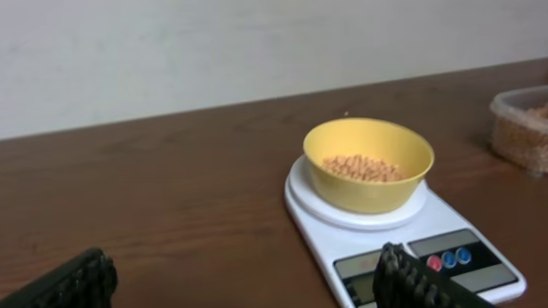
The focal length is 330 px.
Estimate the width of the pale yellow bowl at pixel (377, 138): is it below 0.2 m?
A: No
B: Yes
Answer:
B: Yes
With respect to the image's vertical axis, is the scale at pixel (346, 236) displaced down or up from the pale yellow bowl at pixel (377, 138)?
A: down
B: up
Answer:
A: down
